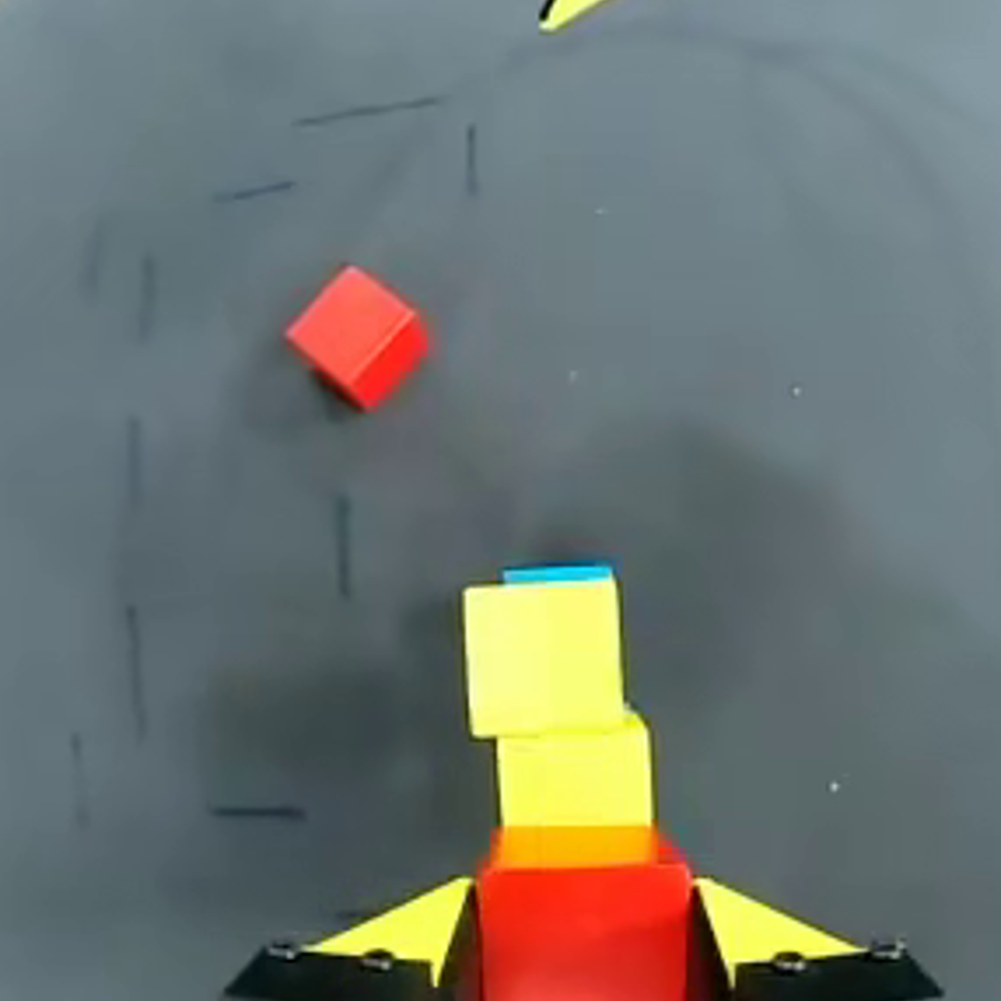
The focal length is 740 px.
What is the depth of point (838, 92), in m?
0.25
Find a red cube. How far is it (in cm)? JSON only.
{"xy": [362, 334], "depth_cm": 20.7}
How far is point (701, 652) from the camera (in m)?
0.23
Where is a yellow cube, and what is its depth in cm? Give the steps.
Position in the image: (540, 638)
Opposite edges: (465, 663), (616, 653)
Span in the image = sqrt((616 - 465)**2 + (663 - 653)**2) = 151 px
Real span ~ 3.0 cm
Depth = focal length * real span / span in the image = 740 * 3.0 / 151 = 14.7 cm
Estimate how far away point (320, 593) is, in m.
0.23
